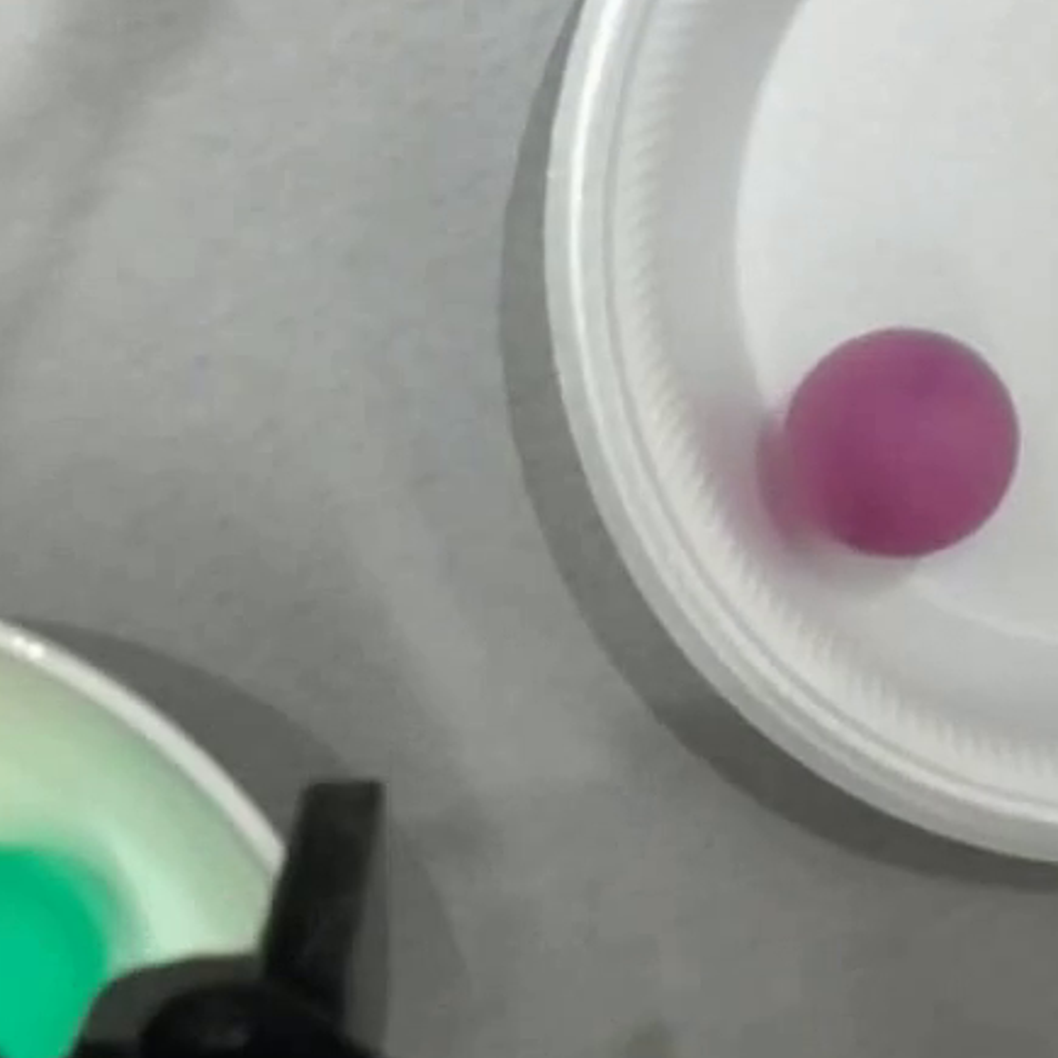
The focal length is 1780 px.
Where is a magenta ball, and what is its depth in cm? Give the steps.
Location: (901, 409)
Edge pixels: (784, 442), (1017, 442)
Apparent size = 1017 - 784 = 233 px
Actual size: about 3.8 cm
Depth = focal length * actual size / apparent size = 1780 * 3.8 / 233 = 29.0 cm
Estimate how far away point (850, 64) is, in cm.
30.8
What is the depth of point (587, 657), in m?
0.329
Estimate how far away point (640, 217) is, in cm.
29.7
